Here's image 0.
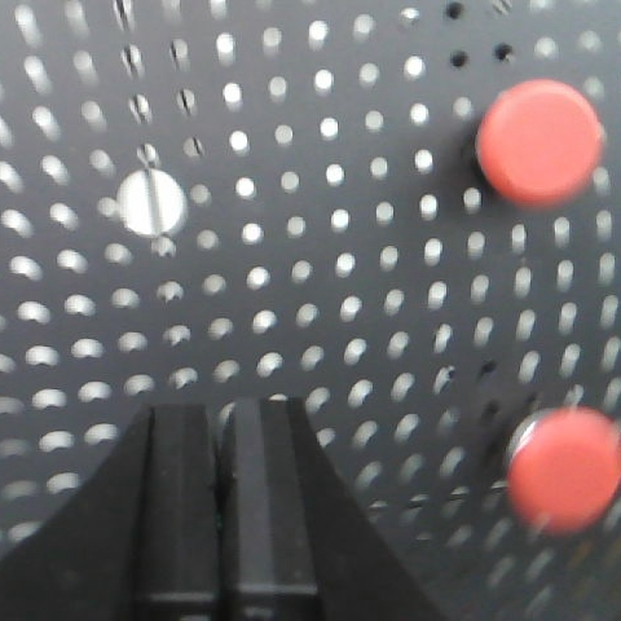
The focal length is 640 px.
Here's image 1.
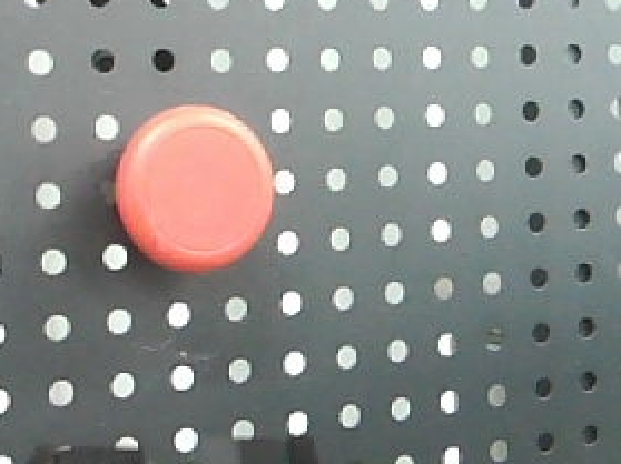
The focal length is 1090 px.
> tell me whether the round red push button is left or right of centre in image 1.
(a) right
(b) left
(b)
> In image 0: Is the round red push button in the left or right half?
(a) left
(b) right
(b)
